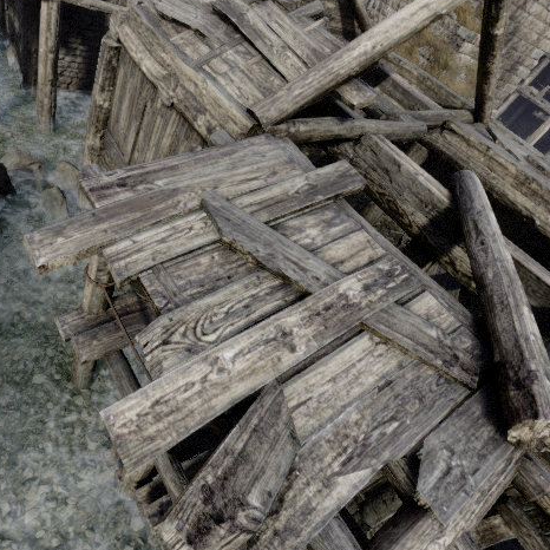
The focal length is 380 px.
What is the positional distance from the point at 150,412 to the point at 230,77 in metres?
5.39

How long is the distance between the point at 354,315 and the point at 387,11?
20.1 meters

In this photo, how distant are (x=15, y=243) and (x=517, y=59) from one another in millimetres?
21958

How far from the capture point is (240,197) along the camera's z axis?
438cm

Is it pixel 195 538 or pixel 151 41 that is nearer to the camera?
pixel 195 538

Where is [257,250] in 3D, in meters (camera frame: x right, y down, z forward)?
(-0.19, -0.25, 3.86)

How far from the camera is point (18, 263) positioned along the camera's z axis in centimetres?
893

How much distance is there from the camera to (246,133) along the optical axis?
18.3 feet

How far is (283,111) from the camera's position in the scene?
18.0 ft

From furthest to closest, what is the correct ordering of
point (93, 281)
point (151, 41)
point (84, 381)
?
point (84, 381) → point (151, 41) → point (93, 281)

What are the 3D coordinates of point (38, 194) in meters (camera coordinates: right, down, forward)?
(-6.96, -2.37, 10.55)

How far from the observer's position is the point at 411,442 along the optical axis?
3.20 meters

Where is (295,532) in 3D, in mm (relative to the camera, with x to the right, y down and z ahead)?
(130, 1747, 2624)

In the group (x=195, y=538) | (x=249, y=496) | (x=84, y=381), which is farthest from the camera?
(x=84, y=381)

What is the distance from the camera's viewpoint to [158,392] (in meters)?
2.86

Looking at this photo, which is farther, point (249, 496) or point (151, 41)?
point (151, 41)

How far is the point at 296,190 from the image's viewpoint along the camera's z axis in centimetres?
464

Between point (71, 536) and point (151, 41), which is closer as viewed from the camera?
point (71, 536)

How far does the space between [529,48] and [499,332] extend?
20.1m

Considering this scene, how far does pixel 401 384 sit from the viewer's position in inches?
138

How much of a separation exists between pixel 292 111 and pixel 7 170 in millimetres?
9319

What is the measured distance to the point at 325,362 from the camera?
11.3 ft

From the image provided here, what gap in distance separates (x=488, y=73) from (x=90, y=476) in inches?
468
